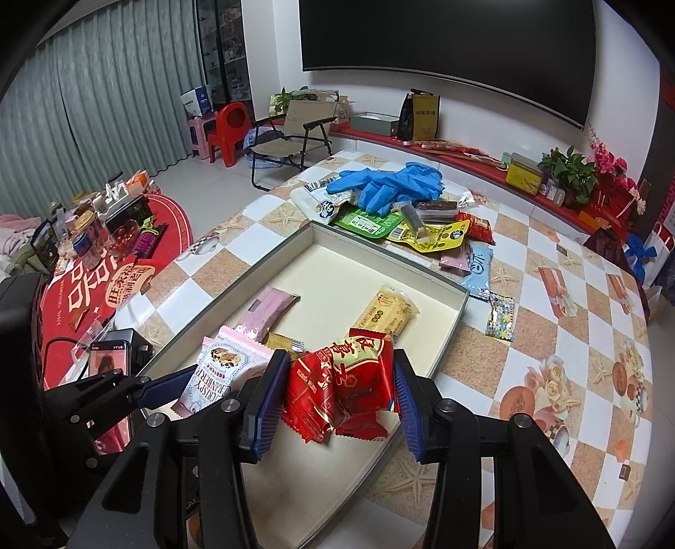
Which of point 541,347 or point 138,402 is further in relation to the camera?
point 541,347

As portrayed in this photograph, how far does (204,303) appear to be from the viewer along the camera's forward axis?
0.919 feet

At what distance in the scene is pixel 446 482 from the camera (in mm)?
46

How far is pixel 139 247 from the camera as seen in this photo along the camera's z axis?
493 mm

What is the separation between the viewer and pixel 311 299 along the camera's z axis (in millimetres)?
276

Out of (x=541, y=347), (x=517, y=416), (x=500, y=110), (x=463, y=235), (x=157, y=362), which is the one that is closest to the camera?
(x=517, y=416)

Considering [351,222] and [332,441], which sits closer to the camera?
[332,441]

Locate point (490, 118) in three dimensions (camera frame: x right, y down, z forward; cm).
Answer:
(81.5, -93.1, 101.9)

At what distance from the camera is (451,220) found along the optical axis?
0.352m

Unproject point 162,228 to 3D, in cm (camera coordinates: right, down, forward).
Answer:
(-48.5, -16.6, 57.5)

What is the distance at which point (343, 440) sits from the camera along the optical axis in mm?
181

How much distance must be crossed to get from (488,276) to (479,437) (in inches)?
10.12

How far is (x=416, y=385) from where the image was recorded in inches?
3.39

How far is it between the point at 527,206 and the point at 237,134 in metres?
2.064

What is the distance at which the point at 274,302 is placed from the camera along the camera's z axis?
25.4 cm

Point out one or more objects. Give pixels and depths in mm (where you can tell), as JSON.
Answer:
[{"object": "low red table", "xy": [106, 262]}, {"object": "crumpled red-and-gold packet", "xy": [346, 380], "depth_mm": 96}]

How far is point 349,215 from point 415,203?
0.357 ft

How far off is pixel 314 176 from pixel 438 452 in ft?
1.544
